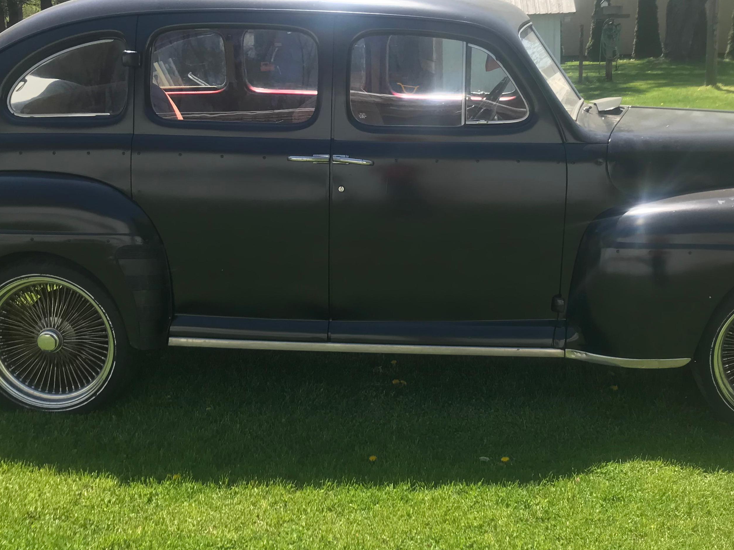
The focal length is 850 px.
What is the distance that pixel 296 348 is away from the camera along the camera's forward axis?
409cm

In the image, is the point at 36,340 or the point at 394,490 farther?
the point at 36,340

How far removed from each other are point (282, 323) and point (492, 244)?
42.4 inches

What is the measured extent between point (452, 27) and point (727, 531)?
2.45 metres

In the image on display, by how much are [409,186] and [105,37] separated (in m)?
1.63

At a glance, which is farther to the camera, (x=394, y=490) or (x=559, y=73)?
(x=559, y=73)

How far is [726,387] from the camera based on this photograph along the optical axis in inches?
152

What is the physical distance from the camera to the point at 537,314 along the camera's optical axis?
398cm

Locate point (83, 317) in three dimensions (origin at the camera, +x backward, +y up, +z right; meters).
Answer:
(-4.26, -0.20, -1.38)

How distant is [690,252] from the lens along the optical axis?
363 cm

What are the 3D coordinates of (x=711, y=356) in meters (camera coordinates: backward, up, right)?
(-3.83, -0.37, 1.59)

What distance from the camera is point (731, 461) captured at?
3.66m

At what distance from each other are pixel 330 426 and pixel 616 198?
1714 millimetres

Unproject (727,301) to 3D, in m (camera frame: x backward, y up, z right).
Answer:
(-3.74, -0.12, 1.63)

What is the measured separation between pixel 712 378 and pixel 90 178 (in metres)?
3.05

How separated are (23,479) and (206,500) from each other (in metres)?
0.83

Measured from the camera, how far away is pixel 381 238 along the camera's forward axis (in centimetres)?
392

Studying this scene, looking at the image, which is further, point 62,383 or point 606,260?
point 62,383

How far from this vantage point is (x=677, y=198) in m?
3.77

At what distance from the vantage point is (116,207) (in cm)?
400

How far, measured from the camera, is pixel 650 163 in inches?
150
